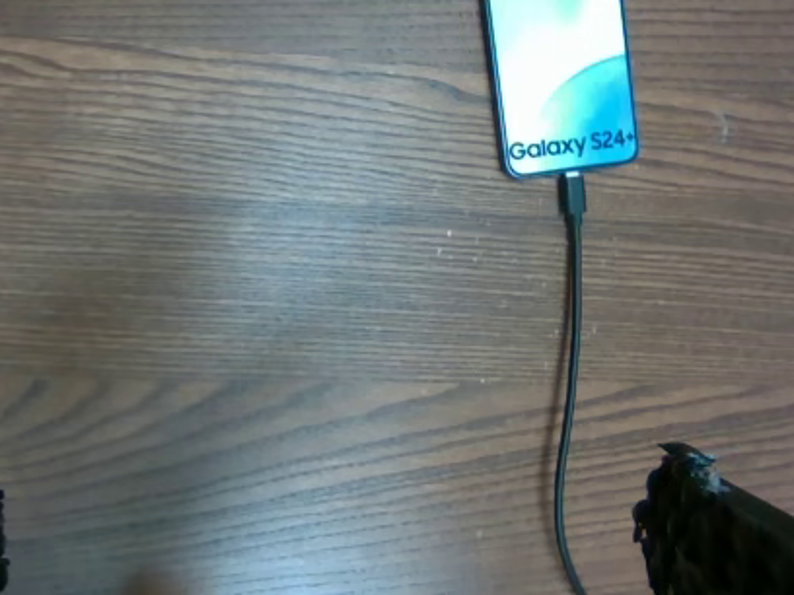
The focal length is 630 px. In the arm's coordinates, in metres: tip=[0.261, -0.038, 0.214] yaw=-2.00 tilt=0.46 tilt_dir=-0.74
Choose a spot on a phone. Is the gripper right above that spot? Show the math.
Phone: at (557, 30)
Spot straight below the gripper: (234, 334)
Offset right in the picture ≈ 0.164 m
Offset up in the picture ≈ 0.160 m
Picture right, in the arm's axes = (cos(yaw), sin(yaw)) = (cos(-2.00), sin(-2.00)) = (-0.416, -0.909)
Picture up, in the arm's axes = (-sin(yaw), cos(yaw)) = (0.909, -0.416)
Move = offset right * picture right + offset up * picture up = 0.164 * (-0.416, -0.909) + 0.160 * (0.909, -0.416) = (0.077, -0.216) m
New position = tip + move = (0.261, -0.038) + (0.077, -0.216) = (0.338, -0.254) m
Distance to move = sqrt(0.077^2 + (-0.216)^2) = 0.229 m
Lined up (within 0.02 m)? 0.229 >= 0.02, so no
